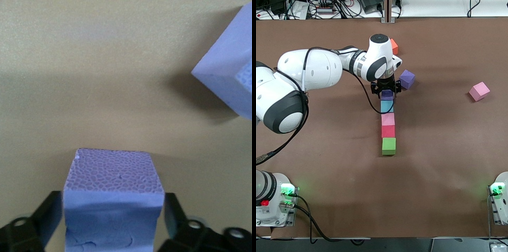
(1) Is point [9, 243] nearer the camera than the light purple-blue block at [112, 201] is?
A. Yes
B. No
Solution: A. Yes
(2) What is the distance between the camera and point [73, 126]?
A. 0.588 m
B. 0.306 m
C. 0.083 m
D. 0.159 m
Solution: D. 0.159 m
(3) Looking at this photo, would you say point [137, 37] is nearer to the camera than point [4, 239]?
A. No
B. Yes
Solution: A. No
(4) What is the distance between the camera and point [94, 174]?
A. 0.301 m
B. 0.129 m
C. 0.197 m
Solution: B. 0.129 m
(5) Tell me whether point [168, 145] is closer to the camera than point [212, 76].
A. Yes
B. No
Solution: B. No
